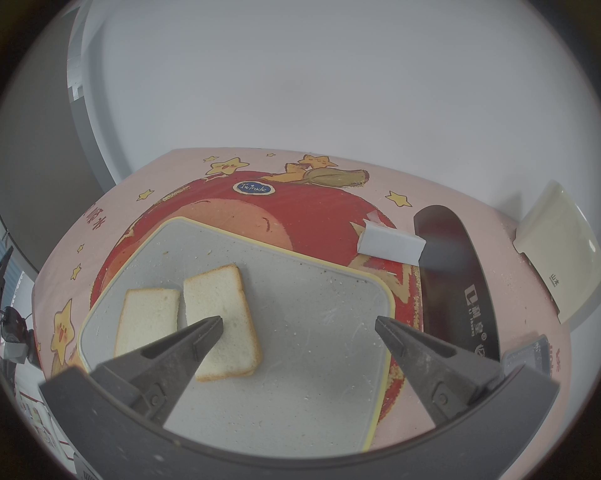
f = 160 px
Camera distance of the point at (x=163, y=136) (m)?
0.381
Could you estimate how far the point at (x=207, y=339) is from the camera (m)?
0.076
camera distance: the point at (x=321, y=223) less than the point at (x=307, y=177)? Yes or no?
yes
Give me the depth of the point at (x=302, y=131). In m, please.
0.303
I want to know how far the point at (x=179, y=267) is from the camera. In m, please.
0.129
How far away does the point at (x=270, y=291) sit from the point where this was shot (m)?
0.120
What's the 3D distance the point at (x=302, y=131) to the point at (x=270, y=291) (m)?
0.327
